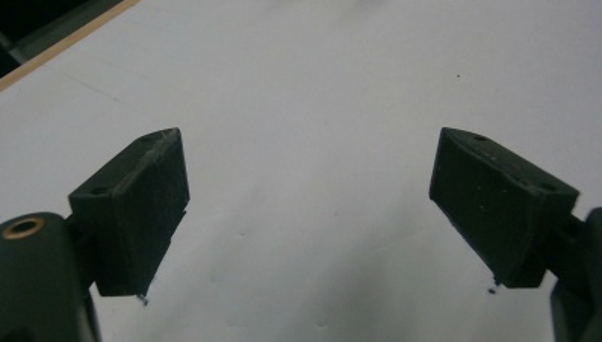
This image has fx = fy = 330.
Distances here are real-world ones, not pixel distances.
Straight-line distance, point (x=395, y=220) to point (x=539, y=43): 0.146m.
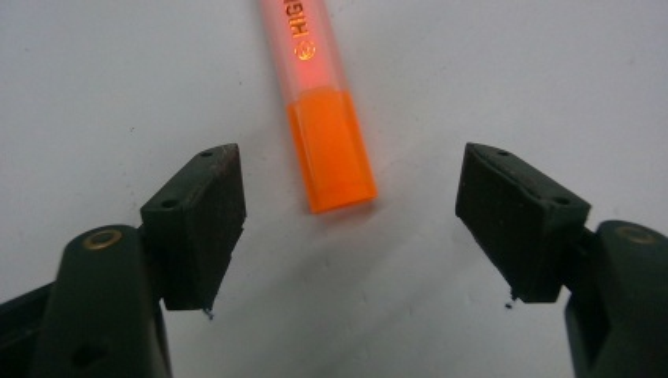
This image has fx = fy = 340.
Straight-line distance, point (x=533, y=123) to point (x=363, y=240): 0.080m.
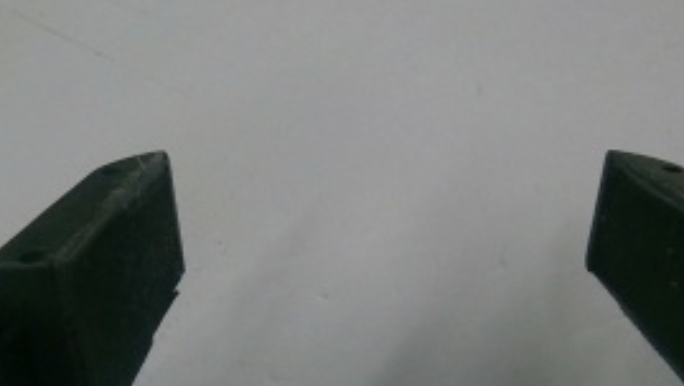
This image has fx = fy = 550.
Straight-line distance, point (x=606, y=90) to point (x=344, y=13): 0.105m.
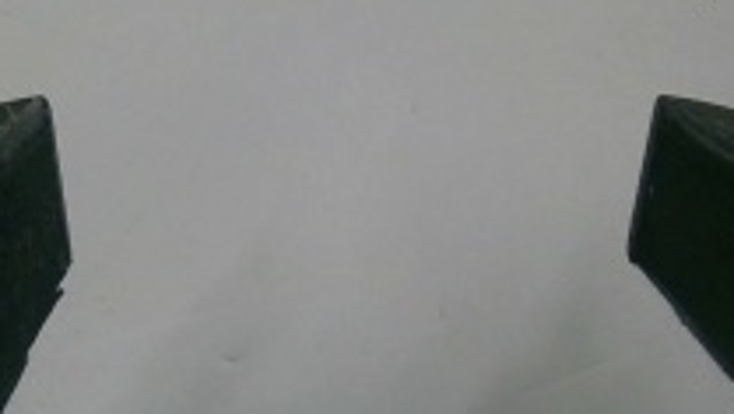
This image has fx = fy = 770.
Straight-line distance, point (x=454, y=68) to point (x=468, y=33): 0.015m.
